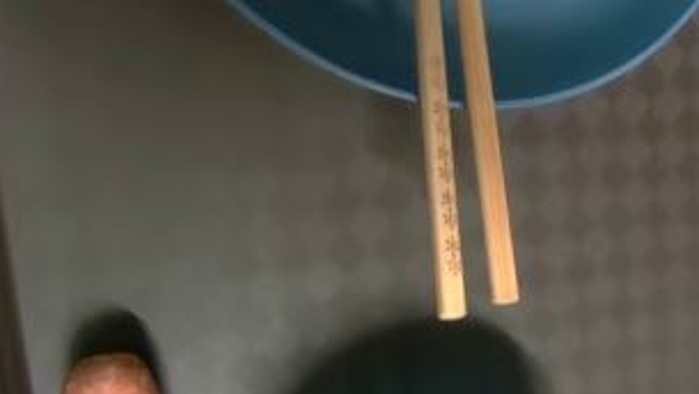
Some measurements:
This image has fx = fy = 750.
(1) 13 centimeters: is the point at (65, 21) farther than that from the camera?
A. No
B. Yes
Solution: B.
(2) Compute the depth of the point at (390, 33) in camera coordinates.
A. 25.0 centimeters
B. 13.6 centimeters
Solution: A.
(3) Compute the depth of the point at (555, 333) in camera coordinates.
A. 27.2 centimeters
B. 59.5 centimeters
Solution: A.
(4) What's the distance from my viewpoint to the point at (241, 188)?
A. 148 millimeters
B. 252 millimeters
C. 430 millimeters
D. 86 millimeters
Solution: B.
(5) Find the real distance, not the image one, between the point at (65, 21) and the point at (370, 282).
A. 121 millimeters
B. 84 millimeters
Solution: A.
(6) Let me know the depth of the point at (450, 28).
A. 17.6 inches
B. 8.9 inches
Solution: B.
